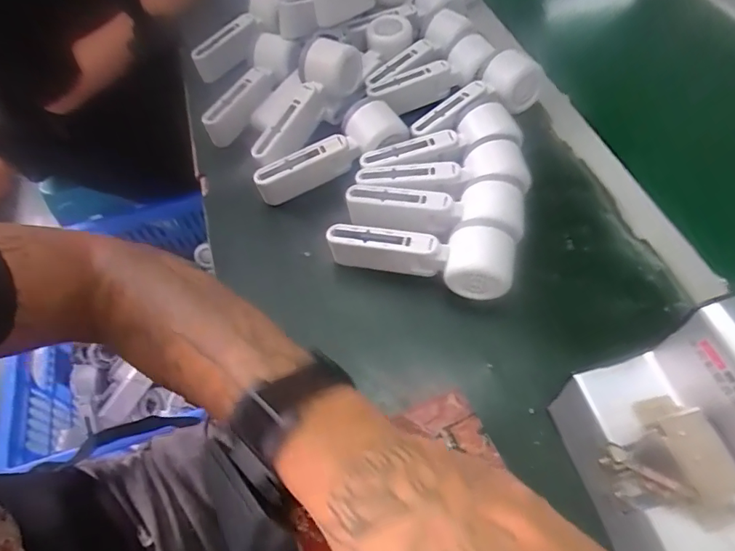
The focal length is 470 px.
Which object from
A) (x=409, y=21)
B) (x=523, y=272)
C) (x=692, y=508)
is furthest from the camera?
(x=409, y=21)

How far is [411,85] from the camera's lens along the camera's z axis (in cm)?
51.6

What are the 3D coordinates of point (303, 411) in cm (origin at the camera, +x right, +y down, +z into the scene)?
(-3.2, 6.8, 23.5)

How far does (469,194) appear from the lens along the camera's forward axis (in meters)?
0.43

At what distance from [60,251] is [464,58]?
44.2 cm

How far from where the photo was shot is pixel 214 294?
301 millimetres

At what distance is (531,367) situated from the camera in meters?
0.39

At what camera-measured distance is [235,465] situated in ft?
0.84

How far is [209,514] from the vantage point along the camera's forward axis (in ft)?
1.52

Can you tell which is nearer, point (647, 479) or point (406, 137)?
point (647, 479)

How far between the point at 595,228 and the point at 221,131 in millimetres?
414

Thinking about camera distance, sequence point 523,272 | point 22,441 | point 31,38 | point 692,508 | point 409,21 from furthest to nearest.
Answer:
point 22,441, point 31,38, point 409,21, point 523,272, point 692,508

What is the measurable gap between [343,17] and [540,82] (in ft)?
0.82

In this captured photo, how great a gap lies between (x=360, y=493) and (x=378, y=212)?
28.2 cm

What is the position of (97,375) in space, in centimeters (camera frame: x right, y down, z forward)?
(-50.7, 18.8, 89.5)

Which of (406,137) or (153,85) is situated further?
(153,85)

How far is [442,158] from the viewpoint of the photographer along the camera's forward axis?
1.531ft

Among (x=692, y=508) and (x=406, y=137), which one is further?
(x=406, y=137)

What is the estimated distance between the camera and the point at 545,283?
424mm

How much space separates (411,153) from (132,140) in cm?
55.5

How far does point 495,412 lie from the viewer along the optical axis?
37.7 centimetres

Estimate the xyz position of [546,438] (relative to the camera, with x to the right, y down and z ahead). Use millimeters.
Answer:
(139, 126, 360)

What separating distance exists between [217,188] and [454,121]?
0.26 metres
